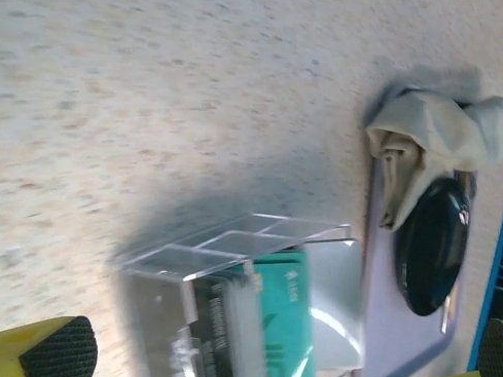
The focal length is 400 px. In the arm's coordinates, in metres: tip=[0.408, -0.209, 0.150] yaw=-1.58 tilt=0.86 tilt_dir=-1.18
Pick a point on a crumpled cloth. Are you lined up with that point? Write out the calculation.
Crumpled cloth: pixel (430, 136)
Where the gripper would land if lowered vertically: (73, 229)
Error right in the picture ≈ 0.252 m
Error up in the picture ≈ 0.039 m
Picture right, in the arm's axes = (cos(yaw), sin(yaw)) = (cos(-1.58), sin(-1.58)) = (-0.009, -1.000)
Picture up, in the arm's axes = (-sin(yaw), cos(yaw)) = (1.000, -0.009)
Move = error right × picture right + error up × picture up = 0.252 × (-0.009, -1.000) + 0.039 × (1.000, -0.009) = (0.037, -0.252) m
Target = tip + move = (0.408, -0.209) + (0.037, -0.252) = (0.445, -0.461) m
Length of the move = √(0.037² + (-0.252)²) = 0.255 m
Lined up (within 0.02 m)? 0.255 ≥ 0.02, so no
